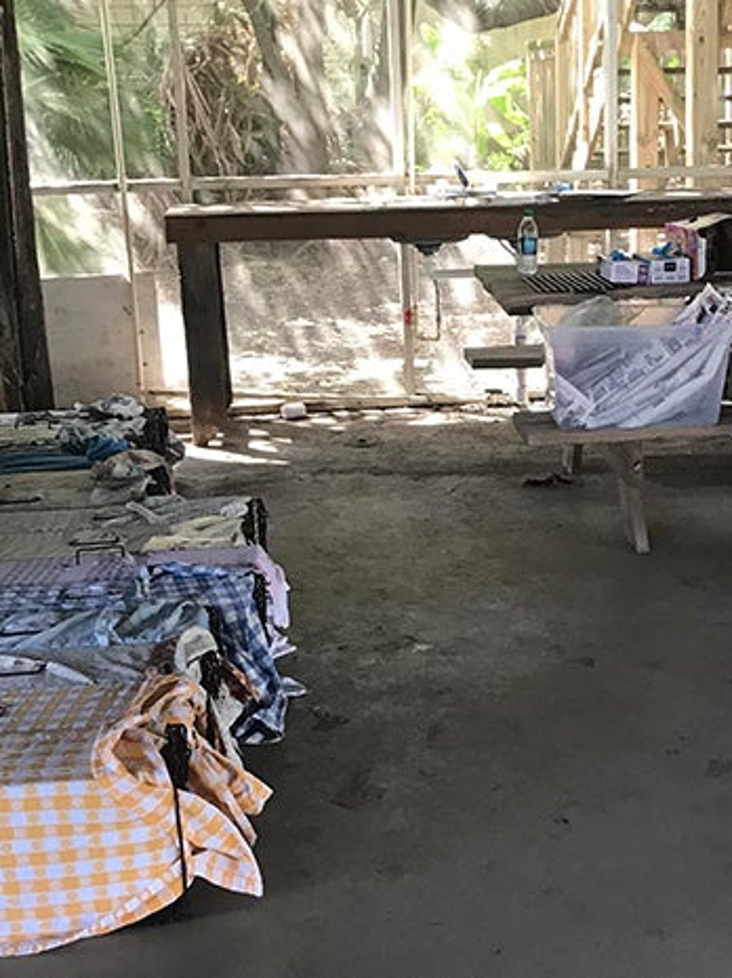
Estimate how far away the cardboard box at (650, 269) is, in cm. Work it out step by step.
Edges: (598, 268), (691, 273)
Actual size: about 34.5 cm
Apparent size = sqrt((691 - 598)^2 + (273 - 268)^2) = 93 px
Focal length: about 1400 px
Distance = focal length * actual size / apparent size = 1400 * 34.5 / 93 = 519.4 cm
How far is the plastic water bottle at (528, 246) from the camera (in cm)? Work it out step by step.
Edges: (528, 210), (528, 275)
Actual size: about 26.7 cm
Apparent size = 275 - 210 = 65 px
Distance = focal length * actual size / apparent size = 1400 * 26.7 / 65 = 575.1 cm
